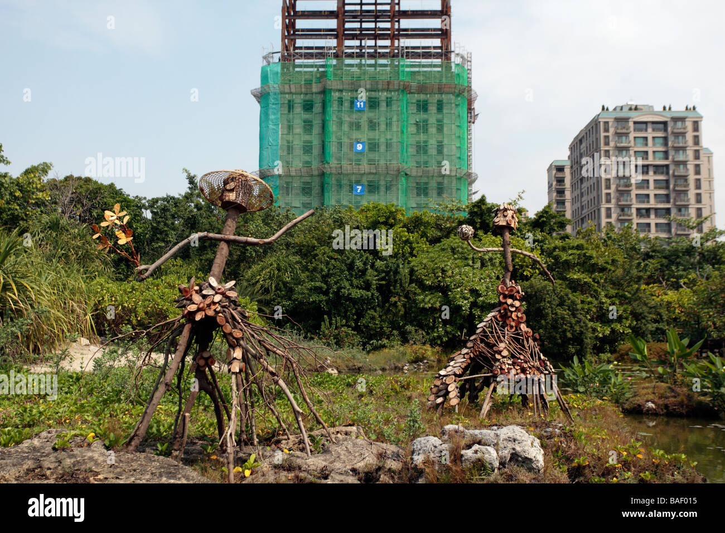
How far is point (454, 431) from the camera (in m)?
5.836
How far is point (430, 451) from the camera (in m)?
5.441
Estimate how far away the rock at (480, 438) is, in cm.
560.9
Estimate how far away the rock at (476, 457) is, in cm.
528.5
